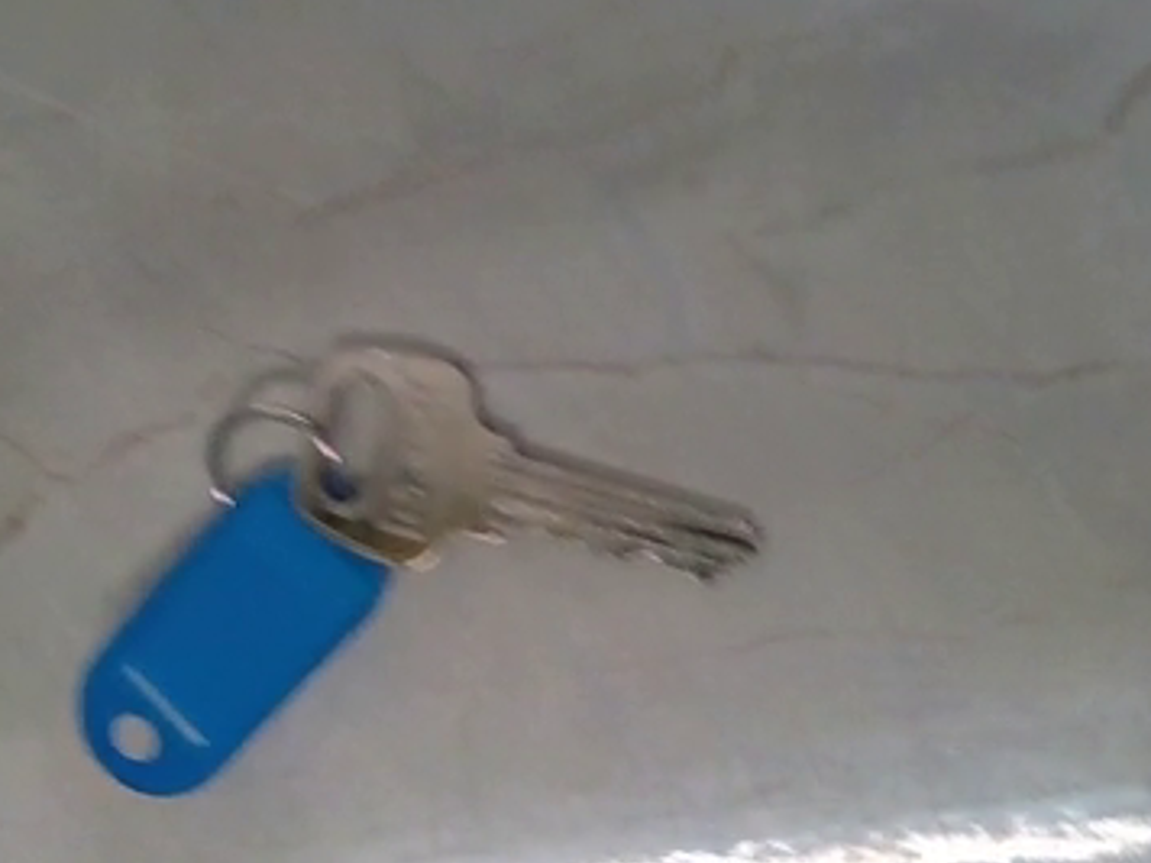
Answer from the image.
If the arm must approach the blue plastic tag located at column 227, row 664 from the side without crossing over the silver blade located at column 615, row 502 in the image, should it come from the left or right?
left
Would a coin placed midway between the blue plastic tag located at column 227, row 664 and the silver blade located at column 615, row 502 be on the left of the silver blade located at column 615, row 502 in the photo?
yes
